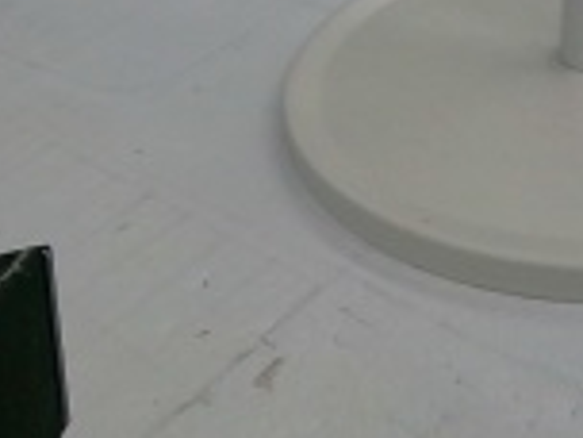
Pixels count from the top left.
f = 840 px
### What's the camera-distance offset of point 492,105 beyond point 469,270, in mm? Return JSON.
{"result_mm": 47}

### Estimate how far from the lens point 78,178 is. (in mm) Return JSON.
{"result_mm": 294}

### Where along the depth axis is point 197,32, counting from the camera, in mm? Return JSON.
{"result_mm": 371}

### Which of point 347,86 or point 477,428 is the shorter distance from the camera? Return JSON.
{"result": "point 477,428"}

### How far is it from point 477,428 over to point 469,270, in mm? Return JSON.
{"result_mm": 48}

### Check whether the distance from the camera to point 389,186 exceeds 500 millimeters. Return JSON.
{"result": false}

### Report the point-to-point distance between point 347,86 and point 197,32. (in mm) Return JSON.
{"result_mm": 105}

